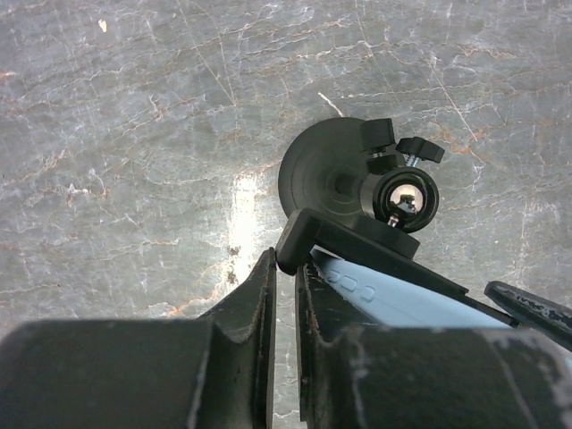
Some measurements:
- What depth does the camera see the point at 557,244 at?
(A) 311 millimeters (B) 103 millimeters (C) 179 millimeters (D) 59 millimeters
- A
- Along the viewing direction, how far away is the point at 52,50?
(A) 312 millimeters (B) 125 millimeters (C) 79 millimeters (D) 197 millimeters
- A
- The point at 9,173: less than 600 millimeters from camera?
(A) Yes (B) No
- A
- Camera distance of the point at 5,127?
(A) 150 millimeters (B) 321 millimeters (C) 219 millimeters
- B
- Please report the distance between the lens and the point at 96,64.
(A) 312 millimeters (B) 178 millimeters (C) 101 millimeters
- A
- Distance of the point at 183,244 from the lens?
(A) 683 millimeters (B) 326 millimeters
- B
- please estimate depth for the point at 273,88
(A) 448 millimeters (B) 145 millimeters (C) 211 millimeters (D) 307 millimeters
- D
